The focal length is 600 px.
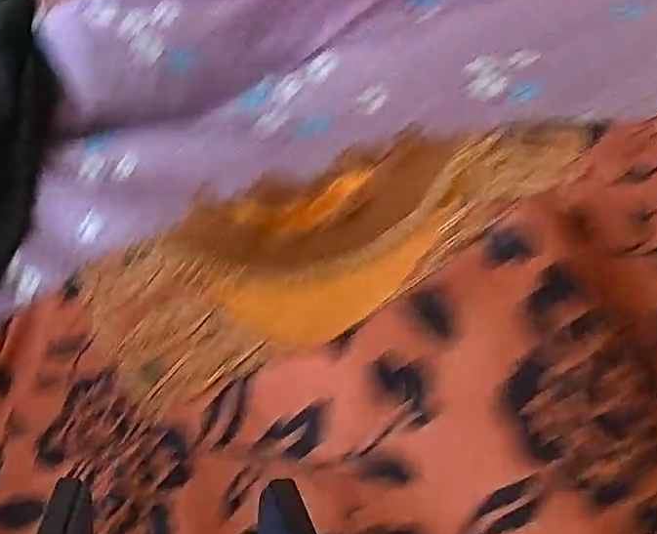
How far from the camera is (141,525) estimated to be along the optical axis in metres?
0.214

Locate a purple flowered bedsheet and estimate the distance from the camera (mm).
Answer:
(449, 36), 399 mm

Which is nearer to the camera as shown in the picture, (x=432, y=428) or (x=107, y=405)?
(x=432, y=428)

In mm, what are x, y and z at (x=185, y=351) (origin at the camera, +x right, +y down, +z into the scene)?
(-66, 40, 273)

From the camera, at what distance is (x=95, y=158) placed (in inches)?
17.55

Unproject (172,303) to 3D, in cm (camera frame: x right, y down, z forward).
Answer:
(-8.1, 1.9, 30.4)

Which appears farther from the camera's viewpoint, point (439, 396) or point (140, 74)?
point (140, 74)

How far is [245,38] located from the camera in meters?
0.445

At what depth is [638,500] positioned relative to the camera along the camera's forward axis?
0.162 metres

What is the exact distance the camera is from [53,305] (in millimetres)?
343

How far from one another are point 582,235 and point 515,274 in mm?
37

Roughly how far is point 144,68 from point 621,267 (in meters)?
0.392

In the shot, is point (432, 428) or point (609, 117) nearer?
point (432, 428)

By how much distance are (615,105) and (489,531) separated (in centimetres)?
24.9

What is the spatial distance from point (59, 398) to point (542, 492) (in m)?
0.231

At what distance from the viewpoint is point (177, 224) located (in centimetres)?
35.2

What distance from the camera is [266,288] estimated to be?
29.2 centimetres

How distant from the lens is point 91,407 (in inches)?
10.45
